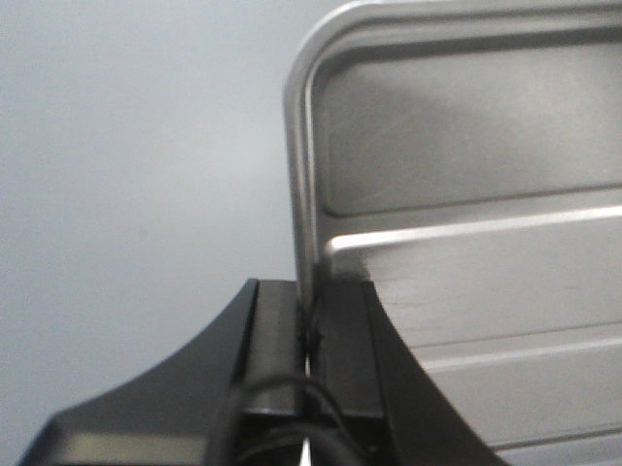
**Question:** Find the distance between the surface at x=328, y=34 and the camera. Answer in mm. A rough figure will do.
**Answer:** 103mm.

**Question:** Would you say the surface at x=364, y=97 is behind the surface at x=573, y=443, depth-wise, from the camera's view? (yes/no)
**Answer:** No.

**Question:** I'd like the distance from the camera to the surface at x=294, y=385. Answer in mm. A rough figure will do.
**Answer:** That's 80mm.

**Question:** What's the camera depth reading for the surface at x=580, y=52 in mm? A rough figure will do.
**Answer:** It's about 124mm away.

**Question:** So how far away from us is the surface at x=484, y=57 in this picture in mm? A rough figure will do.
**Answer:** 120mm or so.

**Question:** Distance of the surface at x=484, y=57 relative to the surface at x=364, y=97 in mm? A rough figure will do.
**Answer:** Just about 32mm.

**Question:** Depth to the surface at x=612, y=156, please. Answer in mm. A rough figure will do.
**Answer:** Its depth is about 130mm.

